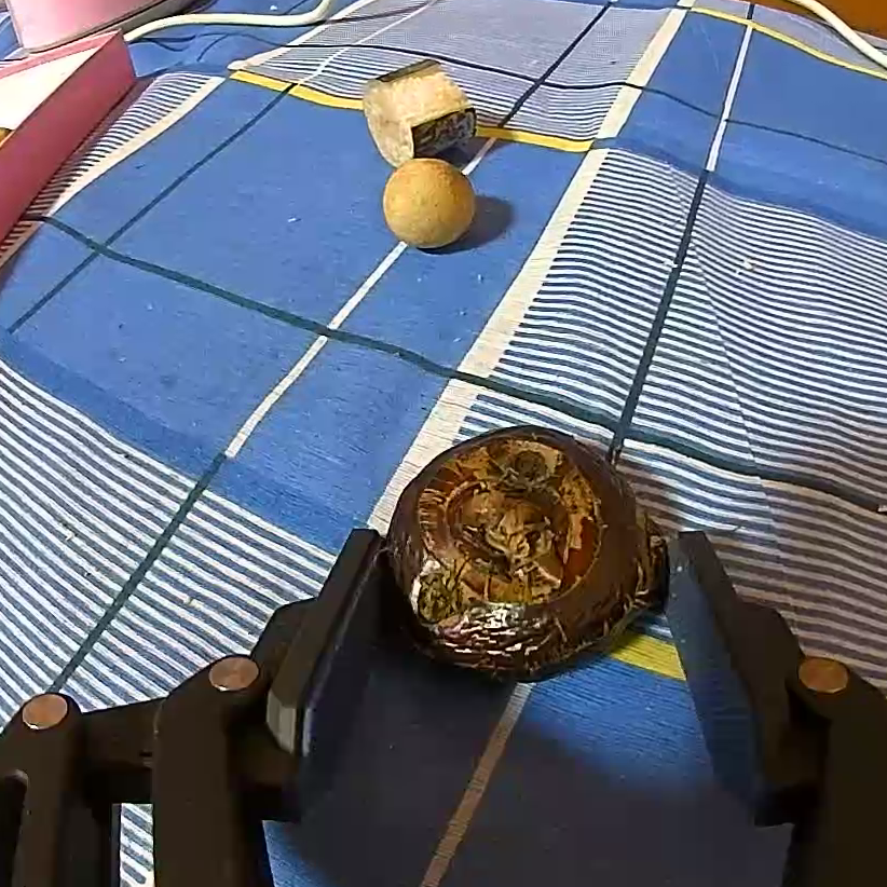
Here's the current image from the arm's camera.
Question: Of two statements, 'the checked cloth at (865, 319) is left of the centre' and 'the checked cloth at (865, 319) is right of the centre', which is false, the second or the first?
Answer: the first

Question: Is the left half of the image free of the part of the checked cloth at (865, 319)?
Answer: yes

